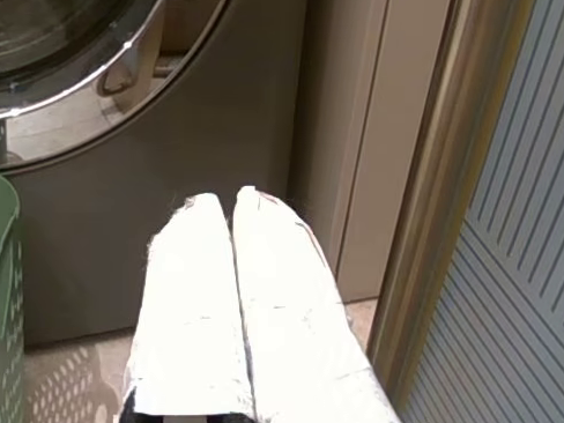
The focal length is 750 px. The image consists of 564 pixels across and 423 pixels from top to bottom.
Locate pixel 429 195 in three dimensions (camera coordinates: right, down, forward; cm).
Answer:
(7.1, -0.7, 38.6)

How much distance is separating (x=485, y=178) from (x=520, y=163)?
0.02 metres

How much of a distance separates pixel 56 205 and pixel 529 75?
1.819ft

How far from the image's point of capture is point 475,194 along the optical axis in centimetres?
38.8

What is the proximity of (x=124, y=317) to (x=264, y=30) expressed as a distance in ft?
1.32

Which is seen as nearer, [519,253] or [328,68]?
[519,253]

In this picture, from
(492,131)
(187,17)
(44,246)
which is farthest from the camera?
(44,246)

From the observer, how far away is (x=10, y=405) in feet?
1.94

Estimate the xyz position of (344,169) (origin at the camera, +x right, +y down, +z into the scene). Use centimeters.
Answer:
(6.8, -4.8, 88.1)

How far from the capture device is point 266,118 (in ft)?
2.73

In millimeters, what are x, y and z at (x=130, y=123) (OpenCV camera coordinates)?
(-155, -90, 747)

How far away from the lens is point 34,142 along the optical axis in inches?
28.04

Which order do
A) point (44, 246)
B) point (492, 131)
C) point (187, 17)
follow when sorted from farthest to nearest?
point (44, 246) → point (187, 17) → point (492, 131)

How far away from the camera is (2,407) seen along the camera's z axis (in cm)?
55.4

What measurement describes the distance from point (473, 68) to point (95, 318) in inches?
26.95

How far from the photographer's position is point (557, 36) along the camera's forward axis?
1.185 feet

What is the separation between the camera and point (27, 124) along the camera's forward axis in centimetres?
69.7

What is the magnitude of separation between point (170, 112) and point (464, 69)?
1.545 feet

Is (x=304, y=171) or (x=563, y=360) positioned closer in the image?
(x=563, y=360)

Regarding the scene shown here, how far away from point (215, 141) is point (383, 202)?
9.01 inches

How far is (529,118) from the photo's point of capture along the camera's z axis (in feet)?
1.20

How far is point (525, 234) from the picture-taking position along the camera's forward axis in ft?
1.28

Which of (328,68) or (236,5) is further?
(328,68)
